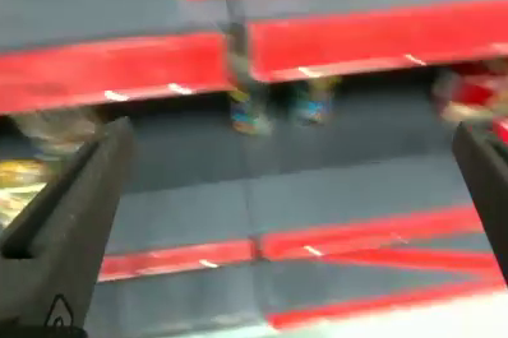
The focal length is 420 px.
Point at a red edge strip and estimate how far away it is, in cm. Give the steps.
Position in the image: (124, 69)
Endpoints: (38, 50), (44, 107)
Size in the image = √((44 − 38)² + (107 − 50)²) = 57 px
Physical size ≈ 4.2 cm
Depth = focal length × physical size ÷ size in the image = 420 × 4.2 ÷ 57 = 30.9 cm
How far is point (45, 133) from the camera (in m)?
0.67
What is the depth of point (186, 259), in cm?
65.8
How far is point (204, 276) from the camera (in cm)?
103.1
